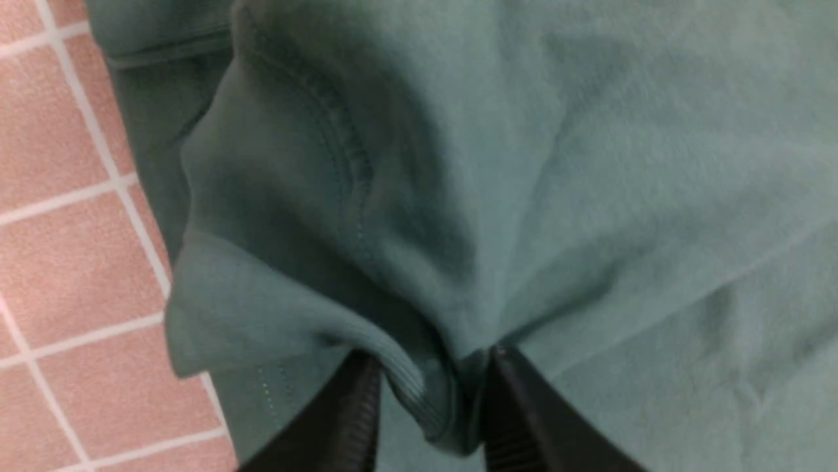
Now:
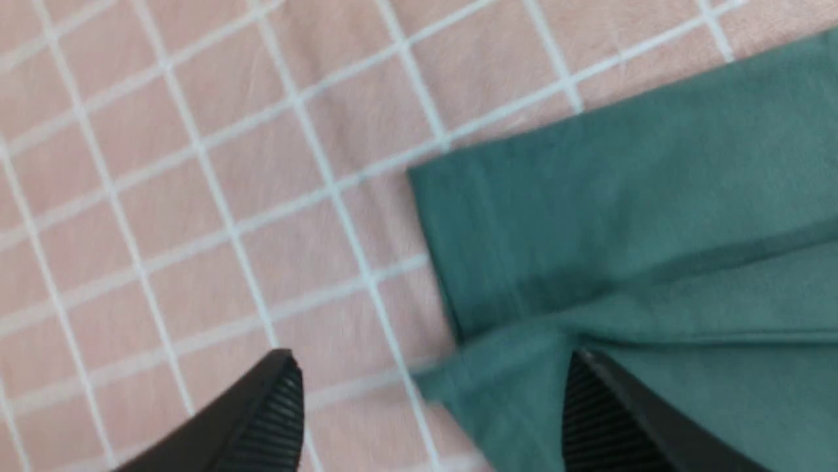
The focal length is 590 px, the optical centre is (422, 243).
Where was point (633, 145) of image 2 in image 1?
out of view
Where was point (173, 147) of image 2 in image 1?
out of view
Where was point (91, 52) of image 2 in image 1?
out of view
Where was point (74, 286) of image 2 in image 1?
out of view
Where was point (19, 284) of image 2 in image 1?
out of view
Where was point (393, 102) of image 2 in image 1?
out of view
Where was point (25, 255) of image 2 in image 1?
out of view
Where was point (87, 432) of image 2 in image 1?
out of view
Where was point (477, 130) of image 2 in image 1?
out of view
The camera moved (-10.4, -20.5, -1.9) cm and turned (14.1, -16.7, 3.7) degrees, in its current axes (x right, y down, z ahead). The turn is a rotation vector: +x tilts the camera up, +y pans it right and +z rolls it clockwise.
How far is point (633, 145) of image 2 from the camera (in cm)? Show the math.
Match in image 1: out of view, so can't triangulate
Estimated depth: about 17.8 cm
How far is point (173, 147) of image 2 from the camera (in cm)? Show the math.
Match in image 1: out of view, so can't triangulate
Estimated depth: about 23.4 cm
